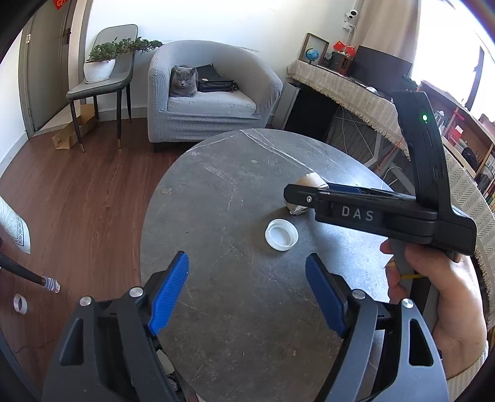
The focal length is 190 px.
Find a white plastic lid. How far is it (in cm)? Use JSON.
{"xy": [281, 233], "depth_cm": 18.0}
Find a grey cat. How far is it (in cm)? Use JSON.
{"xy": [182, 80], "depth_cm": 70.4}
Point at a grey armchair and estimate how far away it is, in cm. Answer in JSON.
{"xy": [203, 116], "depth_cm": 87.9}
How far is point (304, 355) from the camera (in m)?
0.108
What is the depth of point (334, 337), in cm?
12.1
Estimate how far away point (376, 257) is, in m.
0.195
